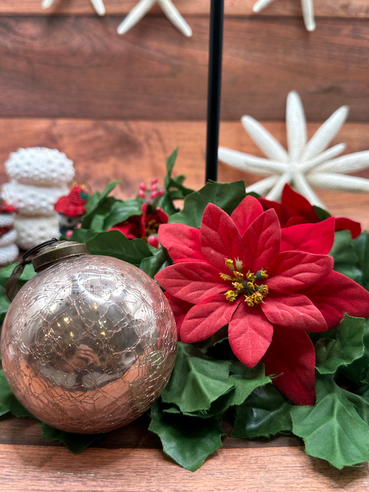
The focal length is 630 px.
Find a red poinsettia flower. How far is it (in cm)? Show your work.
Location: (304, 212)
Edges: (259, 198), (360, 229)
Size in the image = √((360 − 259)² + (229 − 198)²) = 106 px
True size ≈ 6.6 cm
Depth = focal length × true size / size in the image = 630 × 6.6 / 106 = 39.2 cm
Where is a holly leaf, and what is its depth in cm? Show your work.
Location: (186, 437)
Edges: (151, 421), (217, 448)
Size in the image = √((217 − 151)² + (448 − 421)²) = 71 px
True size ≈ 3.7 cm
Depth = focal length × true size / size in the image = 630 × 3.7 / 71 = 32.8 cm
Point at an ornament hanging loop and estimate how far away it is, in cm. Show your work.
Location: (20, 267)
Edges: (5, 293), (52, 237)
Size in the image = √((52 − 5)² + (293 − 237)²) = 73 px
True size ≈ 3.9 cm
Depth = focal length × true size / size in the image = 630 × 3.9 / 73 = 33.7 cm
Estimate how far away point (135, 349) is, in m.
0.304
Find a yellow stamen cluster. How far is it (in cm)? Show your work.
Location: (245, 284)
Edges: (225, 262), (263, 300)
Size in the image = √((263 − 225)² + (300 − 262)²) = 54 px
True size ≈ 3.0 cm
Depth = focal length × true size / size in the image = 630 × 3.0 / 54 = 35.0 cm
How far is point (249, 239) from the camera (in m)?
0.340
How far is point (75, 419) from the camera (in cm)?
30.1
